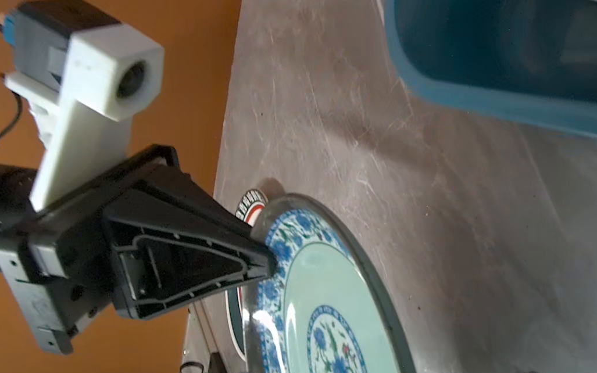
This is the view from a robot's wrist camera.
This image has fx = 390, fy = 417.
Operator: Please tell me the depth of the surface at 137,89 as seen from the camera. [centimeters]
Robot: The depth of the surface at 137,89 is 20.0 cm.
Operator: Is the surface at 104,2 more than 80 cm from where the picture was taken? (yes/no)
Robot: no
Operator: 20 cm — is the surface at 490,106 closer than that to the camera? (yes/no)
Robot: yes
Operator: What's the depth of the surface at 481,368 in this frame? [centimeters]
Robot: The depth of the surface at 481,368 is 19.2 cm.
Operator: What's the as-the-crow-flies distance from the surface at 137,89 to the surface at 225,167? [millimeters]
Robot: A straight line from the surface at 137,89 to the surface at 225,167 would be 482 mm long.
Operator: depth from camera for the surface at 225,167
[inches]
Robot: From where the picture was taken, the surface at 225,167 is about 26.8 in away.
